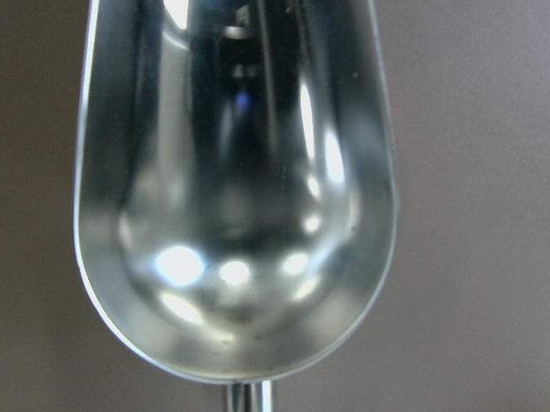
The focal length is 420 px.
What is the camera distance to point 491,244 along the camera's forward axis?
0.667 feet

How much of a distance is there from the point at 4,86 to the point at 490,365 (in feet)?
0.872

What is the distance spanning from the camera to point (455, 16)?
16.6 centimetres

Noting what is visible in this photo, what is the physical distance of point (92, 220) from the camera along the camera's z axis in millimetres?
164

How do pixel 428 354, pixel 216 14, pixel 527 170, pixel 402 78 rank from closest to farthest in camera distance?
pixel 216 14 → pixel 402 78 → pixel 527 170 → pixel 428 354

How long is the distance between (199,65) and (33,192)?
0.086m

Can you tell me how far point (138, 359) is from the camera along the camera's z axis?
0.200 meters

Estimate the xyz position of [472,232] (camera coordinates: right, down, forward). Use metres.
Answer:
(0.094, 0.013, 0.200)

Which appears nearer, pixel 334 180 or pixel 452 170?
pixel 334 180

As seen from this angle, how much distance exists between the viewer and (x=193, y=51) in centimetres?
15.3

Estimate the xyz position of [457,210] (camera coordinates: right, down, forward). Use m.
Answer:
(0.085, 0.002, 0.195)

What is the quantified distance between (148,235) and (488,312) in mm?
174

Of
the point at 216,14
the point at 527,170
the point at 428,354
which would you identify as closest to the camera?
the point at 216,14

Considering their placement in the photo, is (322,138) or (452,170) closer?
(322,138)

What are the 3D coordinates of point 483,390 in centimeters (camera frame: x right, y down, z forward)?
(11.6, 10.3, 23.3)

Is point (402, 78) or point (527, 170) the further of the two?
point (527, 170)

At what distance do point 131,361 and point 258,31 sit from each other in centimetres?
16.0

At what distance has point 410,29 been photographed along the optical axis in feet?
0.544

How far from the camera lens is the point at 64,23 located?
0.151 metres

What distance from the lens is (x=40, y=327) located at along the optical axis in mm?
189

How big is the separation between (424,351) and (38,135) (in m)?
0.208

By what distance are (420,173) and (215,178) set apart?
0.302 ft

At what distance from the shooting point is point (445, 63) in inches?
6.77
